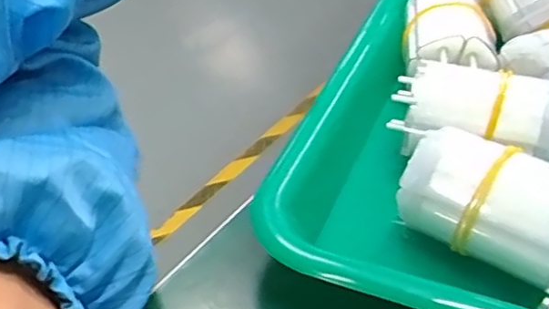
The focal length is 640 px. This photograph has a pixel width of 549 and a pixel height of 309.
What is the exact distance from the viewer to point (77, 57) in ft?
1.01

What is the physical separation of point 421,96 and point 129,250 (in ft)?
0.41

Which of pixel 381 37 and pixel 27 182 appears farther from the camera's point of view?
pixel 381 37

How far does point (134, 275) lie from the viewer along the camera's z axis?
0.21 m

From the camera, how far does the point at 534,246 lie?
20.2 cm

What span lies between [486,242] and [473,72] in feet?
0.24

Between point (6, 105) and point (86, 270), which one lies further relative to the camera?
point (6, 105)

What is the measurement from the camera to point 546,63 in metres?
0.27

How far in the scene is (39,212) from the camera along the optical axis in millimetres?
187

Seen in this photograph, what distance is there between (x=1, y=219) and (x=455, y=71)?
0.577 feet

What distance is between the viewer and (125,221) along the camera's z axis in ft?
0.66

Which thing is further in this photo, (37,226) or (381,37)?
(381,37)

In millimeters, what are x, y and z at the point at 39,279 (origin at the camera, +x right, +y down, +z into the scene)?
(-69, 37, 186)

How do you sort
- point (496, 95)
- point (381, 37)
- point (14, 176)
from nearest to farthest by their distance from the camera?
1. point (14, 176)
2. point (496, 95)
3. point (381, 37)

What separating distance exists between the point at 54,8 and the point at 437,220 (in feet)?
0.49

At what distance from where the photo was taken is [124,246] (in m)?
0.20

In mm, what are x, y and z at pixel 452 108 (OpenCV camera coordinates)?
(67, -17, 245)

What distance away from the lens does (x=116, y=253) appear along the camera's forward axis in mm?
202

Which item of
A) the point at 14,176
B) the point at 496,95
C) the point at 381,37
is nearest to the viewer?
the point at 14,176

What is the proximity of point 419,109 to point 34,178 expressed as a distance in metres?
0.15

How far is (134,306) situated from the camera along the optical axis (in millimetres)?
208

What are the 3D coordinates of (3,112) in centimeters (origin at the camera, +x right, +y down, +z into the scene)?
(-10.7, -1.7, 25.2)
